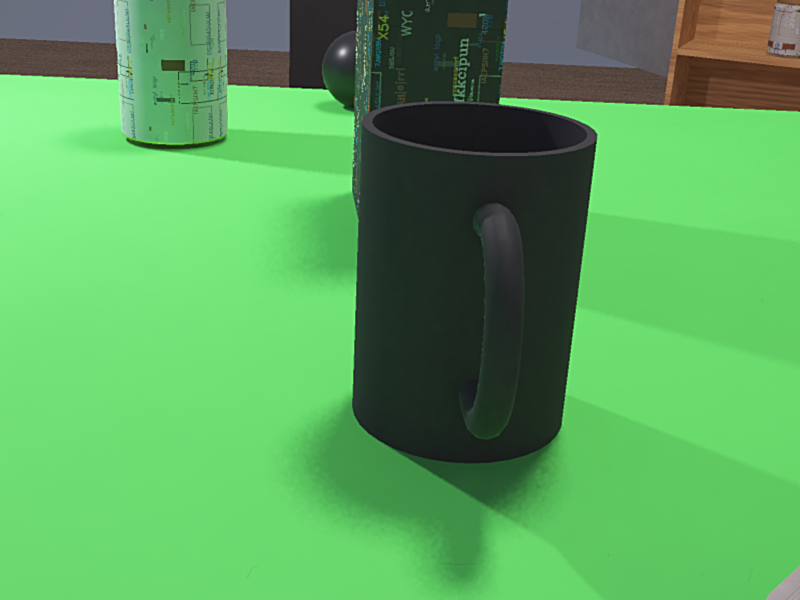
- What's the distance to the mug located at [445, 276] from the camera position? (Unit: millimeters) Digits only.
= 282
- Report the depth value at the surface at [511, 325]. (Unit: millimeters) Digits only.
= 248
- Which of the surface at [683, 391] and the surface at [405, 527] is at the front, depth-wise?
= surface at [405, 527]
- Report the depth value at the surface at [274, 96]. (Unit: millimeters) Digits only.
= 783
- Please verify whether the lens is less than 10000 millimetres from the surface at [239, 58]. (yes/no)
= yes
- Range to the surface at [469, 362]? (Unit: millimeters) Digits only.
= 291
